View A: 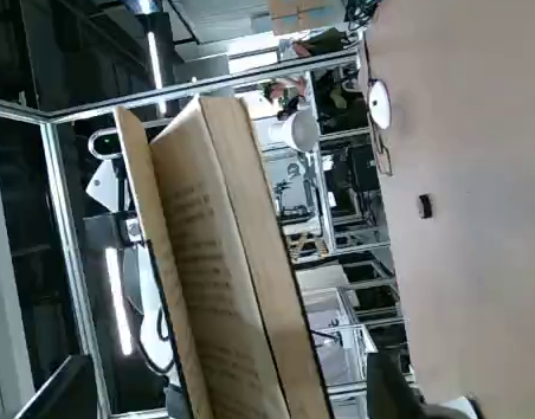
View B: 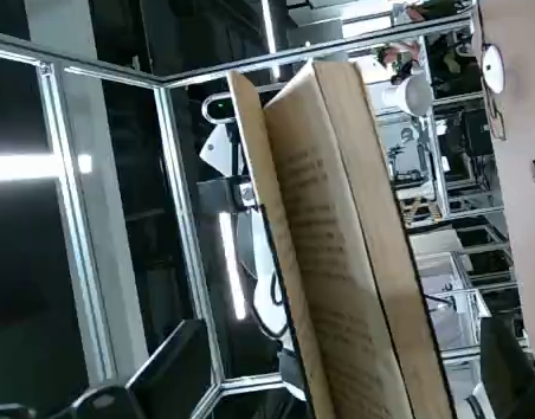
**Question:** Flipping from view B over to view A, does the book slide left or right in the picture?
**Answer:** Left

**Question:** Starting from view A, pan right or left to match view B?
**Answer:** Left

